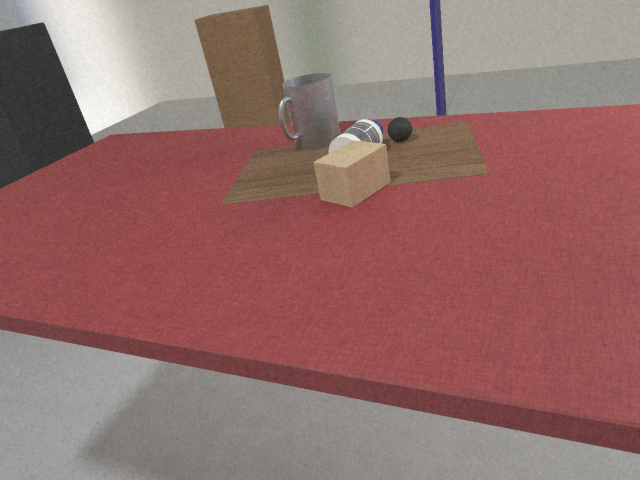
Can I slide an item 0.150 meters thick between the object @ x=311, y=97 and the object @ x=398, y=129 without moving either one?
No
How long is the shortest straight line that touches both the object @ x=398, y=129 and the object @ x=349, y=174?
About 0.132 meters
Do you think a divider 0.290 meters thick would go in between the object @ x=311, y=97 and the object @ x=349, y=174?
No
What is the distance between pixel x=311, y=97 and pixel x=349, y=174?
About 0.273 meters
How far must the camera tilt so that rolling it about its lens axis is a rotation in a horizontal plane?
About 61 deg
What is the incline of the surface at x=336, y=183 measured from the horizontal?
About 90 deg
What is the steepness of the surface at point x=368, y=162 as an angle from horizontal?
About 89 deg
